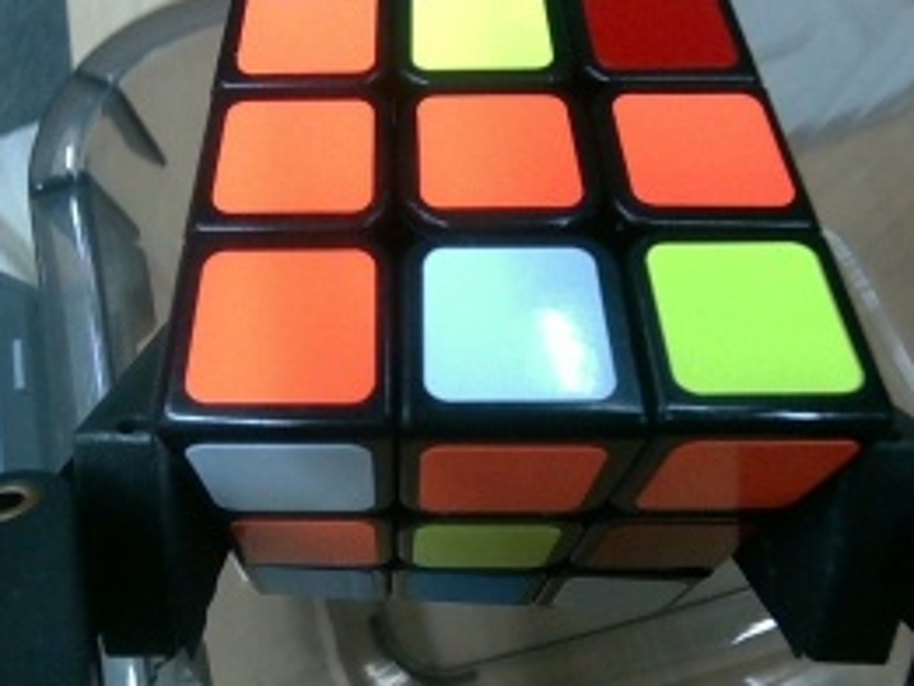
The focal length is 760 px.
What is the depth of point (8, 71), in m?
1.388
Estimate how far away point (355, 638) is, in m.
0.218
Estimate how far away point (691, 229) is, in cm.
7.4
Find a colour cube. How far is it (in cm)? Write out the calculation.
Pixel: (520, 362)
Endpoints: (176, 294), (845, 294)
Apparent span = 845 - 176 = 669 px
Actual span ≈ 6.2 cm
Distance from the camera = focal length · actual span / apparent span = 760 · 6.2 / 669 = 7.0 cm
